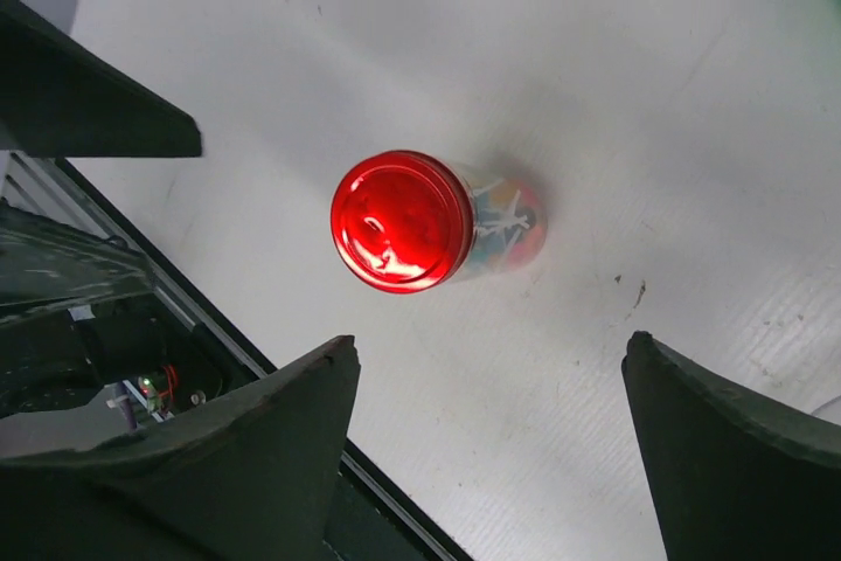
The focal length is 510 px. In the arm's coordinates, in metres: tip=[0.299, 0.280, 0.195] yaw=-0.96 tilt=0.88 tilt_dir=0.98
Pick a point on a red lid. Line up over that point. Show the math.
Red lid: pixel (401, 209)
Where the gripper would land: (612, 293)
Error right in the picture ≈ -0.066 m
Error up in the picture ≈ 0.045 m
Picture right, in the arm's axes = (cos(yaw), sin(yaw)) = (cos(-0.96), sin(-0.96)) = (0.574, -0.819)
Picture up, in the arm's axes = (-sin(yaw), cos(yaw)) = (0.819, 0.574)
Move = error right × picture right + error up × picture up = -0.066 × (0.574, -0.819) + 0.045 × (0.819, 0.574) = (-0.001, 0.080) m
Goal = tip + move = (0.299, 0.280) + (-0.001, 0.080) = (0.298, 0.360) m
Length of the move = √((-0.001)² + 0.080²) = 0.080 m
Lined up to begin with (within 0.02 m)? 0.080 ≥ 0.02, so no
